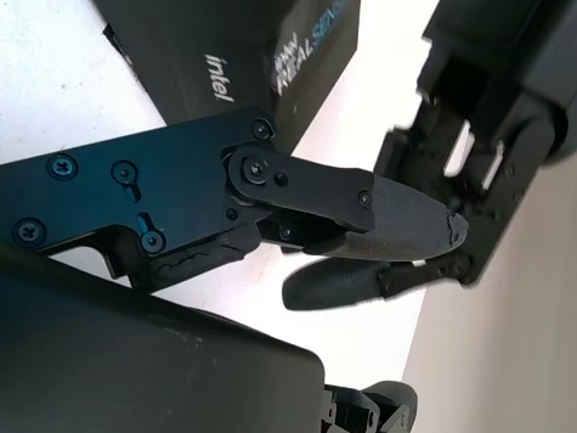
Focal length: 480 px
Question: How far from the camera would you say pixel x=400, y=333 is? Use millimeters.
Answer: About 626mm.

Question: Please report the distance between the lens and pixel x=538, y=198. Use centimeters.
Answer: About 90.0cm.

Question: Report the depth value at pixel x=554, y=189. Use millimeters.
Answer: About 903mm.

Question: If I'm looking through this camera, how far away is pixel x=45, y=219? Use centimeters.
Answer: About 7.0cm.

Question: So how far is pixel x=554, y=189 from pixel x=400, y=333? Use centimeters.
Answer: About 49.8cm.

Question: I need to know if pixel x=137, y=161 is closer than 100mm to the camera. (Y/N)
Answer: Y.

